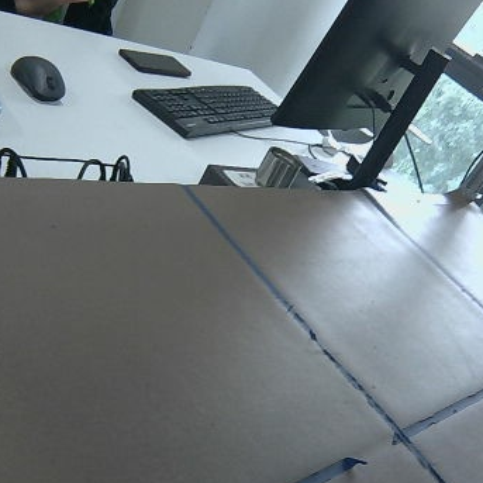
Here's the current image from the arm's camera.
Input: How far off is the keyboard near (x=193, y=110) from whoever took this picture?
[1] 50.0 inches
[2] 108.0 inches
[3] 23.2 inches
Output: 1
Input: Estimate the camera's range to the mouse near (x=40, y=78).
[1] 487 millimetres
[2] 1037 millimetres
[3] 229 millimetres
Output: 2
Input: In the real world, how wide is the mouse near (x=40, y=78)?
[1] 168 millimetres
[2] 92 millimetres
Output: 2
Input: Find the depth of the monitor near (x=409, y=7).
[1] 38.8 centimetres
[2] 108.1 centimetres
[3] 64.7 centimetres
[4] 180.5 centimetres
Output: 2
